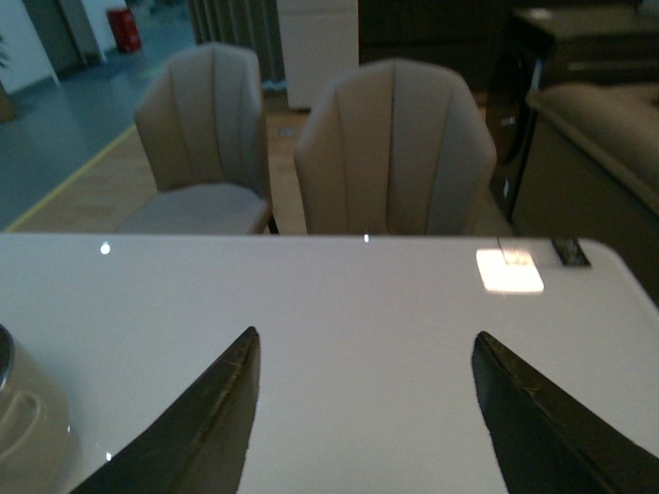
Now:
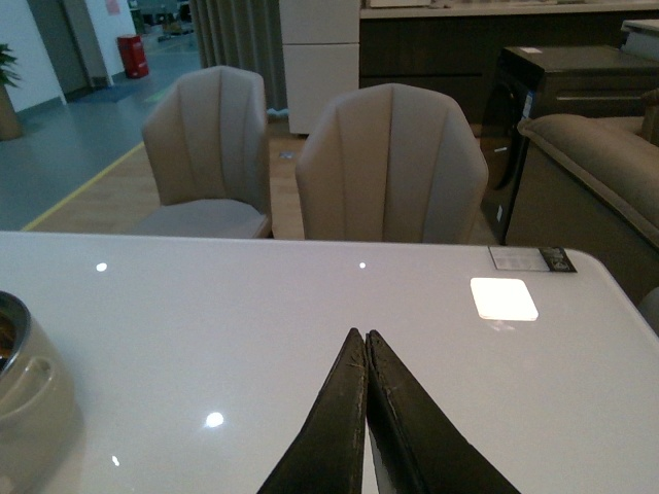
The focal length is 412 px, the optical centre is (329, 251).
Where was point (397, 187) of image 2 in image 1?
[401, 172]
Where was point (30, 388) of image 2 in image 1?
[17, 421]
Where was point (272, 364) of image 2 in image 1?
[273, 373]
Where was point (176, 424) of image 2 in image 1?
hidden
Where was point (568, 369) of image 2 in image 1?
[582, 372]
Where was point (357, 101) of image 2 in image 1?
[357, 82]
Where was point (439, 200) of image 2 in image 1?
[444, 184]
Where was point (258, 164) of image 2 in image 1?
[256, 148]
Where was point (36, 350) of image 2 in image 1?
[21, 383]
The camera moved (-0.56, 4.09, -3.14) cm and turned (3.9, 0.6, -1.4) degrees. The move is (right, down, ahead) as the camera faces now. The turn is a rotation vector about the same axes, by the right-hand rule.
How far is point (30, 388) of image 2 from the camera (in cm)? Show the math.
Same point in image 1: (17, 421)
Lens distortion: small
Corrected for the turn = (17, 421) rotated by (-3.9, -0.6, 1.4) degrees = (-4, 448)
Disparity in y = 448 - 388 = 60 px
Pixels from centre = 448 - 251 = 197 px
Depth = (focal length * move down - pixels from centre * move ahead) / disparity = (412 * 4.09 - 197 * (-3.14)) / 60 = (1685.08 - (-618.58)) / 60 = 2303.66 / 60 = 38.4 cm
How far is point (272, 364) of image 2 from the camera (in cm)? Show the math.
Same point in image 1: (273, 373)
Lens distortion: small
Corrected for the turn = (273, 373) rotated by (-3.9, -0.6, 1.4) degrees = (264, 403)
Disparity in y = 403 - 364 = 39 px
Pixels from centre = 403 - 251 = 152 px
Depth = (focal length * move down - pixels from centre * move ahead) / disparity = (412 * 4.09 - 152 * (-3.14)) / 39 = (1685.08 - (-477.28)) / 39 = 2162.36 / 39 = 55.4 cm
